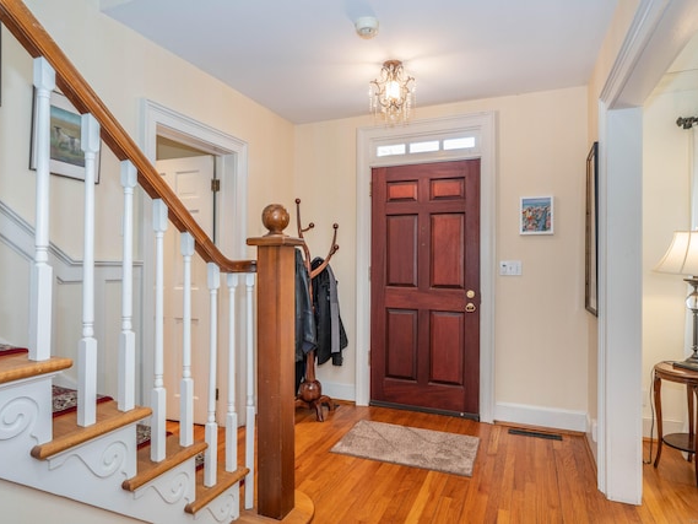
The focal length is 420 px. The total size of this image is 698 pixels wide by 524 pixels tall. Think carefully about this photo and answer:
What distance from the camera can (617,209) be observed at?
2.15 m

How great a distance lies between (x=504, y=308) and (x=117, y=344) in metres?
2.61

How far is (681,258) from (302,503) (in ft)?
8.00

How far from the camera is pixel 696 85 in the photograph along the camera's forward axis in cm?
276

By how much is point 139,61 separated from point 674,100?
132 inches

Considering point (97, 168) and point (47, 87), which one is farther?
point (97, 168)

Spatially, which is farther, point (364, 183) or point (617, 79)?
point (364, 183)

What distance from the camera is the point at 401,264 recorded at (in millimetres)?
3489

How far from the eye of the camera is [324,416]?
10.7 feet

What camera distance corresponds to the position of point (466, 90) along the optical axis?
3081 mm

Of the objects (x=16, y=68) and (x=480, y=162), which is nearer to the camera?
(x=16, y=68)

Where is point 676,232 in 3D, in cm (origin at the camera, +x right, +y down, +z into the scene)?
(193, -17, 252)

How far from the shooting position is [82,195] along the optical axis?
6.71ft

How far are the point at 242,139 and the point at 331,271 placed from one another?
4.20 feet

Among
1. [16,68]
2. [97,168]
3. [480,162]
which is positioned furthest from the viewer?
[480,162]

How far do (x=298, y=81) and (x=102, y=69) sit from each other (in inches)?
49.0

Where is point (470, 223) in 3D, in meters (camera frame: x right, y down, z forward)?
(0.94, -0.30, 3.29)

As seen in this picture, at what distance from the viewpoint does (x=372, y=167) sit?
358cm

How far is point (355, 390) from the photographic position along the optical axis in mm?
3623

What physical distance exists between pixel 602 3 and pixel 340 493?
2752 millimetres

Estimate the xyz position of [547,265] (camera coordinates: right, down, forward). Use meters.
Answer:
(1.45, 0.03, 3.10)

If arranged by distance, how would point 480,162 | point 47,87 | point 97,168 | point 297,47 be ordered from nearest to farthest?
point 47,87
point 97,168
point 297,47
point 480,162

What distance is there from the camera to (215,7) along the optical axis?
6.78 ft
